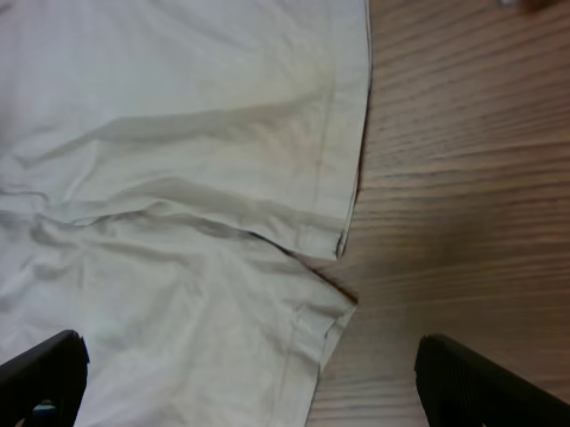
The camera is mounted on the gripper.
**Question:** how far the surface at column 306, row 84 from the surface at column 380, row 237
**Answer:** 135 mm

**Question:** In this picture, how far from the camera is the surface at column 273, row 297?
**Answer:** 335 mm

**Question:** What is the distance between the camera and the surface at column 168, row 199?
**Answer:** 358 mm

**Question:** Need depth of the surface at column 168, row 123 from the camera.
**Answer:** 352 mm

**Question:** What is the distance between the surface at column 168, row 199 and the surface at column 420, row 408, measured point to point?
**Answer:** 276 mm

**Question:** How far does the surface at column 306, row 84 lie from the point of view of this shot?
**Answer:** 313 mm

